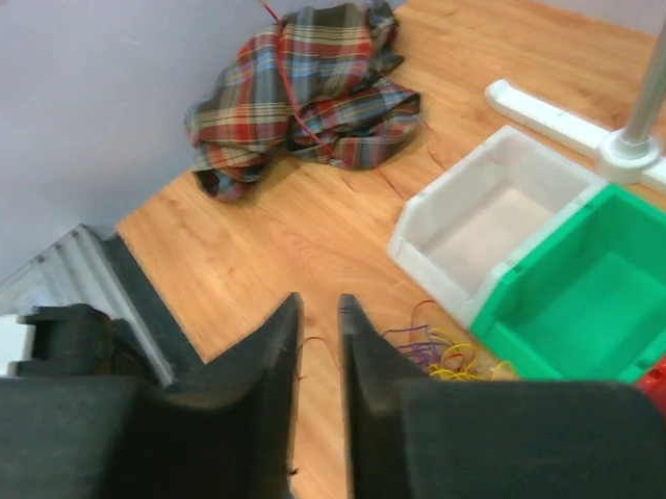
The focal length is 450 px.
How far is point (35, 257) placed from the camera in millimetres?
675

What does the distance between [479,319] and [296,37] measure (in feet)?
1.389

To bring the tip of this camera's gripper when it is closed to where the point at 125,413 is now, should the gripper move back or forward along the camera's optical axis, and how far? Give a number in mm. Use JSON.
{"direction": "back", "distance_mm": 116}

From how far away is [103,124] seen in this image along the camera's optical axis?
2.051 ft

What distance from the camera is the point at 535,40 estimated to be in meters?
0.637

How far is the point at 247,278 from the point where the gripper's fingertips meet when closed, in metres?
0.415

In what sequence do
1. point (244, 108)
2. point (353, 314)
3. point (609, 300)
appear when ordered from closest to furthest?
point (353, 314), point (609, 300), point (244, 108)

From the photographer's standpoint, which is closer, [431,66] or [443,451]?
[443,451]

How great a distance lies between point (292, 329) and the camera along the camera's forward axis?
111 millimetres

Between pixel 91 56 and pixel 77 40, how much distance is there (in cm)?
2.3

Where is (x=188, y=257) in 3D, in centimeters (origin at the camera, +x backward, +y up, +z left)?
(-59.5, -1.0, 19.0)

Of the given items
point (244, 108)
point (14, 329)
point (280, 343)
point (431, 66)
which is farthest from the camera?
point (431, 66)

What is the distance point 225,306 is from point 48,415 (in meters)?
0.520

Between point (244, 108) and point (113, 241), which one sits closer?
point (244, 108)

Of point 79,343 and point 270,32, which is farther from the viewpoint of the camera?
point 270,32

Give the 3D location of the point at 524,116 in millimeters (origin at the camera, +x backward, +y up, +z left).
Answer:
(-546, 164, -238)

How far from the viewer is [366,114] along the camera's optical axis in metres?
0.574

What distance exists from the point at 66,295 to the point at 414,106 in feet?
1.769

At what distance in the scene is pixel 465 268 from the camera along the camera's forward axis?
1.564 ft

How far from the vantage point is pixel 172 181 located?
2.422ft

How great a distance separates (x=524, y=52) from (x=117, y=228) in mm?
646

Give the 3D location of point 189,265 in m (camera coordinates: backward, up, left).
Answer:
(-0.587, -0.021, 0.186)

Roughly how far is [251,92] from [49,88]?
0.256 m

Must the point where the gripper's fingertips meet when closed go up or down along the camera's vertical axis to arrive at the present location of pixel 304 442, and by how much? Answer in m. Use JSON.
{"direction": "down", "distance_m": 0.166}

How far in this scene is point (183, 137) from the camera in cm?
71.1

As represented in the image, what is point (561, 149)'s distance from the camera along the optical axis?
526 mm

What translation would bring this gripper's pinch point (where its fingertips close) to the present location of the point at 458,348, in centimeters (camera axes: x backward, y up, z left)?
(-28.5, -7.8, -12.6)
